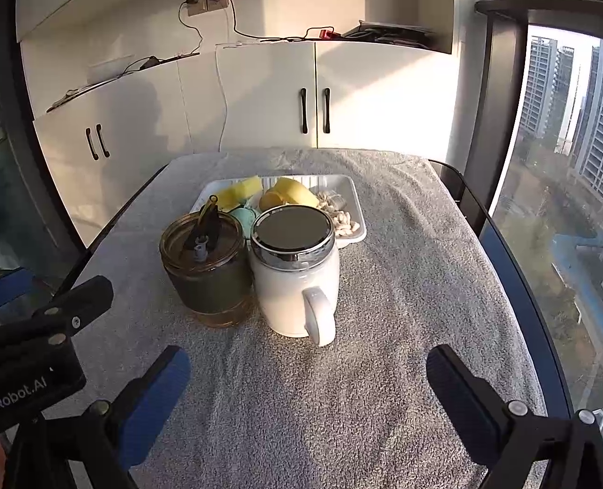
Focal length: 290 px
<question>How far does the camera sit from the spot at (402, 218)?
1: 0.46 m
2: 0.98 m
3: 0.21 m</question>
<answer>1</answer>
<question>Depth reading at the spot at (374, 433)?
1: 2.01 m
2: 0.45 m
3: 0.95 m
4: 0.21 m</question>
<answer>4</answer>
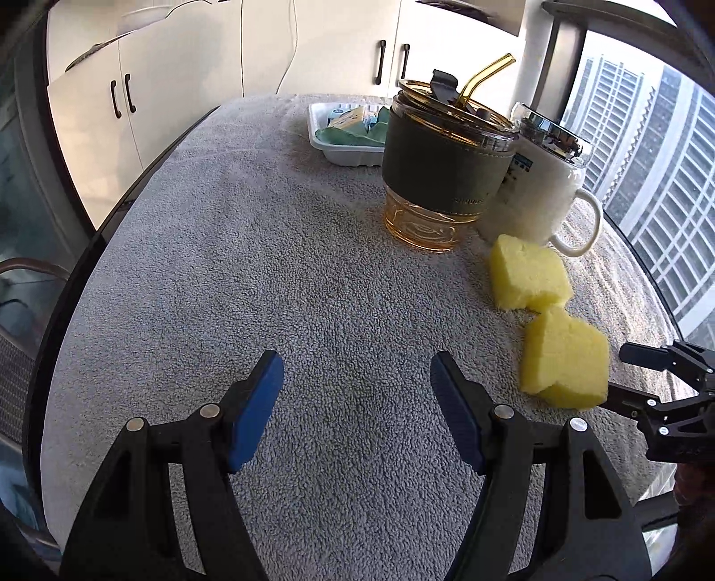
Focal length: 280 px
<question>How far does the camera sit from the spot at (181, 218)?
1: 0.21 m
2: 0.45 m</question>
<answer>1</answer>
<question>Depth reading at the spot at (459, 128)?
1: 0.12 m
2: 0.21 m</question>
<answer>1</answer>
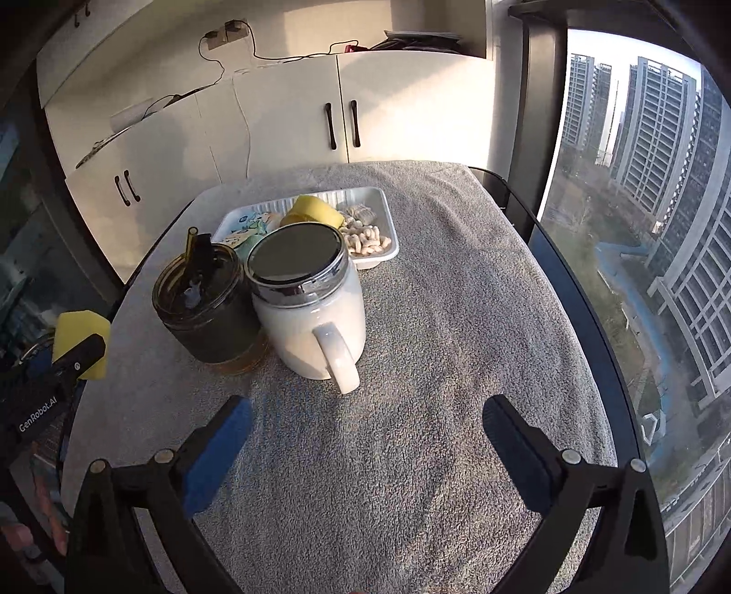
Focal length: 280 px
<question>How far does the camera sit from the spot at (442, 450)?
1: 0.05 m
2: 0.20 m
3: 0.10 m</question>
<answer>2</answer>
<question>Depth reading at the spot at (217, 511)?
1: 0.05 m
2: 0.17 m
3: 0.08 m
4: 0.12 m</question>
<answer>2</answer>
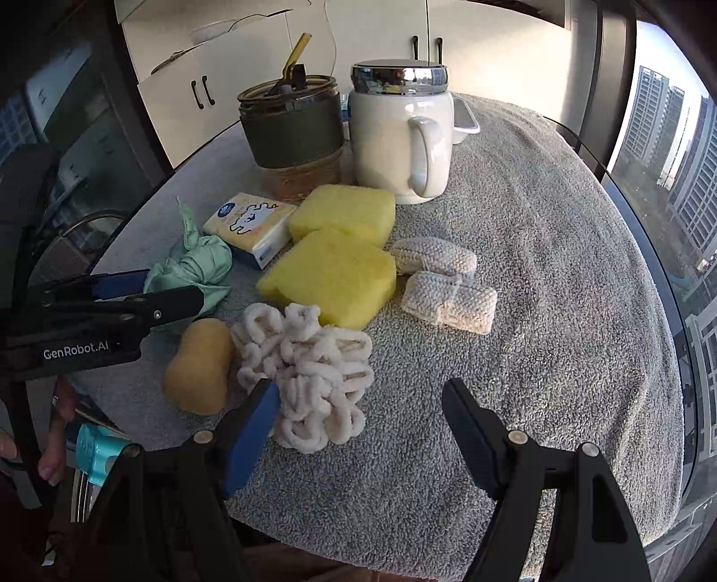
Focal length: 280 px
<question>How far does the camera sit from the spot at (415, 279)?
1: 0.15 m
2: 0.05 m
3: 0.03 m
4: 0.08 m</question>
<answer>1</answer>
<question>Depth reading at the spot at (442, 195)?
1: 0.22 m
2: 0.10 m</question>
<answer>1</answer>
